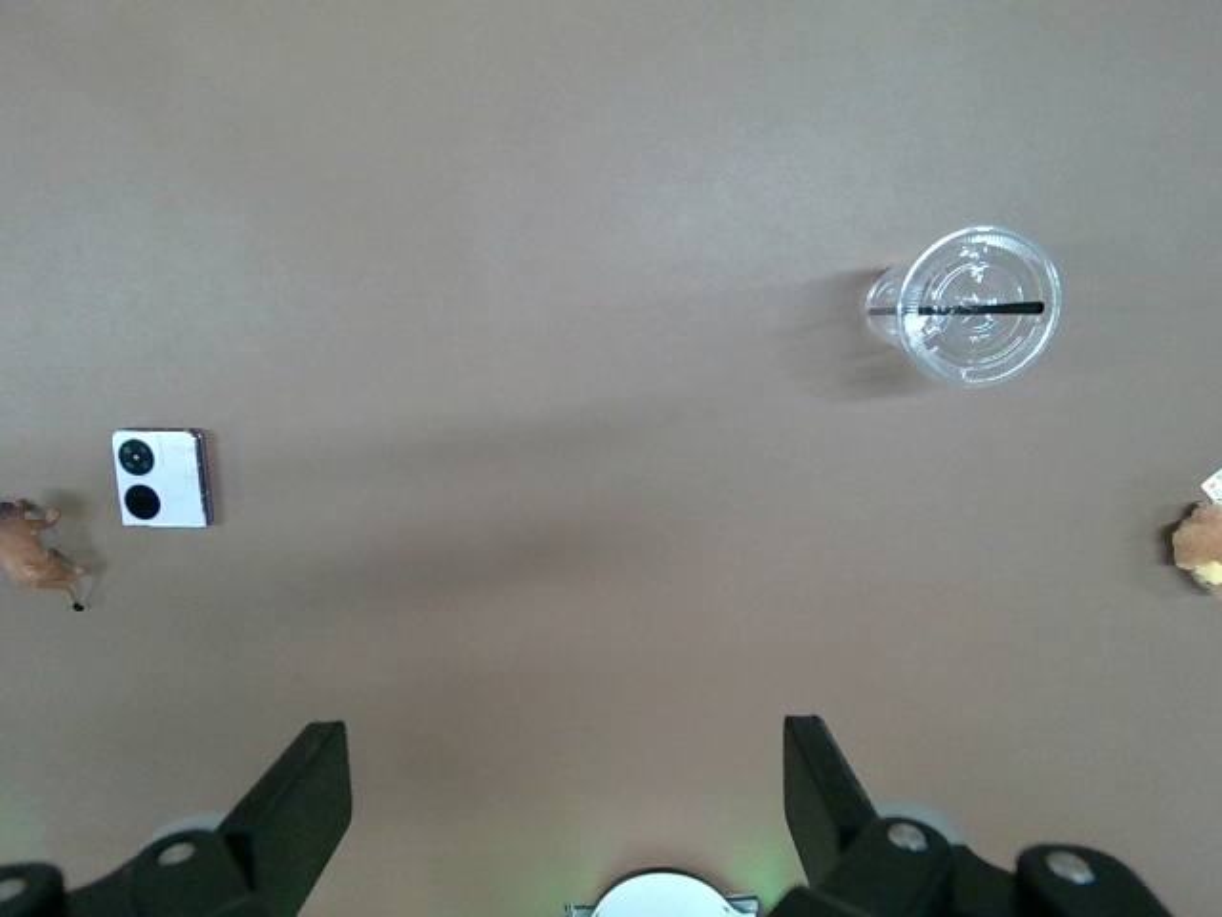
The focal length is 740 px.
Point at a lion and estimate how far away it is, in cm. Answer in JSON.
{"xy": [35, 551], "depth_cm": 62.7}
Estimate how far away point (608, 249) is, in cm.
58.3
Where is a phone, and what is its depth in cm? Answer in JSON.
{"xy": [163, 480], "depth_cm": 62.7}
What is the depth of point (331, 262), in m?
0.59
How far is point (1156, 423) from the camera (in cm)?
59.2
